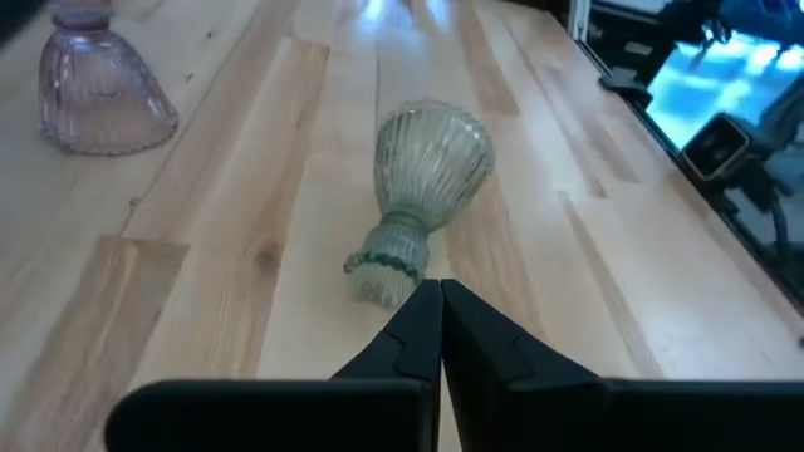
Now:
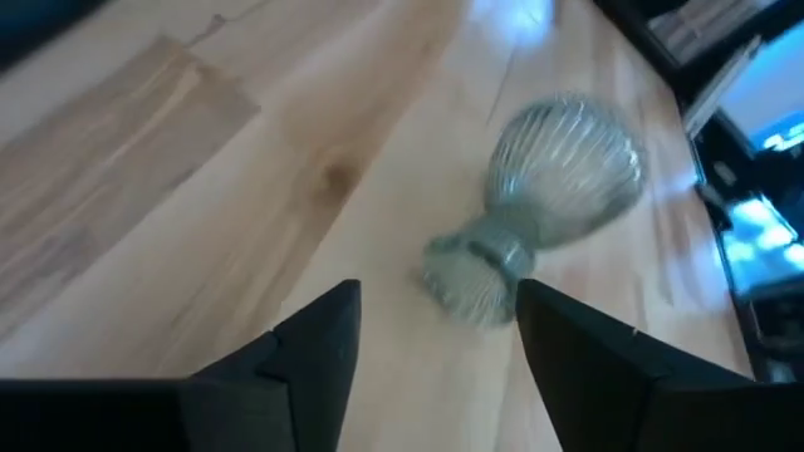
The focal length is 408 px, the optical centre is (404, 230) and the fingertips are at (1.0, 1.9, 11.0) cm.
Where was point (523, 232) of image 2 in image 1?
[409, 229]
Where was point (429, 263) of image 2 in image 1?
[353, 279]
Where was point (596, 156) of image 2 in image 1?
[439, 144]
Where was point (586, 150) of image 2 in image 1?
[429, 143]
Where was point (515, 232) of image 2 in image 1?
[402, 232]
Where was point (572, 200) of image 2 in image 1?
[437, 187]
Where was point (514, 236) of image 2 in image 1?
[402, 237]
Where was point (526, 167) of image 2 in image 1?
[393, 178]
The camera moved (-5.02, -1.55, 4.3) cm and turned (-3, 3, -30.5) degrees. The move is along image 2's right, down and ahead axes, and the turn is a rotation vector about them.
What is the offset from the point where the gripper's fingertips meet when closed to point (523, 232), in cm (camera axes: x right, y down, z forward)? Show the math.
Match in image 1: (409, 229)
Lens distortion: small
Corrected for the turn = (409, 229) rotated by (3, -3, 30.5) degrees = (394, 206)
Shift in x = 394 - 523 = -129 px
Pixels from centre = 394 - 404 = -10 px
Depth = (focal length * move right - pixels from centre * move ahead) / shift = (408 * (-5.02) - (-10) * 4.3) / (-129) = (-2048.16 - (-43)) / (-129) = -2005.16 / (-129) = 15.5 cm
Right of the camera = (x - centre x) * depth / focal length = (523 - 404) * 15.5 / 408 = 4.5 cm
Down from the camera = (y - centre y) * depth / focal length = (232 - 230) * 15.5 / 408 = 0.1 cm
Offset = (right, down, depth) - fingertips = (4.5, 0.1, 15.5) - (1.0, 1.9, 11.0) = (3.5, -1.8, 4.5) cm
Would closing now pinch that exact spot? no
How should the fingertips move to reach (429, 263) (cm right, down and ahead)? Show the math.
Match in image 1: (353, 279)
Lens distortion: small
Corrected for the turn = (353, 279) rotated by (3, -3, 30.5) degrees = (320, 220)
Shift in x = 320 - 429 = -109 px
Pixels from centre = 320 - 404 = -84 px
Depth = (focal length * move right - pixels from centre * move ahead) / shift = (408 * (-5.02) - (-84) * 4.3) / (-109) = (-2048.16 - (-361.2)) / (-109) = -1686.96 / (-109) = 15.5 cm
Right of the camera = (x - centre x) * depth / focal length = (429 - 404) * 15.5 / 408 = 0.9 cm
Down from the camera = (y - centre y) * depth / focal length = (263 - 230) * 15.5 / 408 = 1.3 cm
Offset = (right, down, depth) - fingertips = (0.9, 1.3, 15.5) - (1.0, 1.9, 11.0) = (-0.1, -0.6, 4.5) cm
Would closing now pinch that exact spot? no
